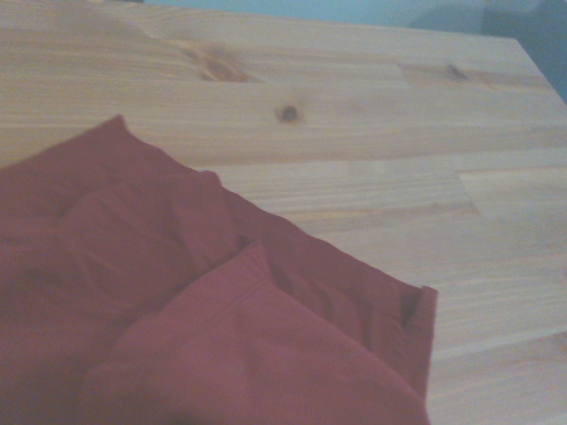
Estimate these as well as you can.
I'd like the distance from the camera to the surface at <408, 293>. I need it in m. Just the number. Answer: 0.335
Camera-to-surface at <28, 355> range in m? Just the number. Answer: 0.246
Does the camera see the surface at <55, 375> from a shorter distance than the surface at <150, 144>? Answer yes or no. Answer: Yes
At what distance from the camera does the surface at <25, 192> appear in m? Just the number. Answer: 0.296
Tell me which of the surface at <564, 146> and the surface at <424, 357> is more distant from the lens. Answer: surface at <564, 146>
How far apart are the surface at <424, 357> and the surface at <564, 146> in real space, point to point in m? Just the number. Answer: 0.309
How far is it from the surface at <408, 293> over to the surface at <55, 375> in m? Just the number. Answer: 0.204
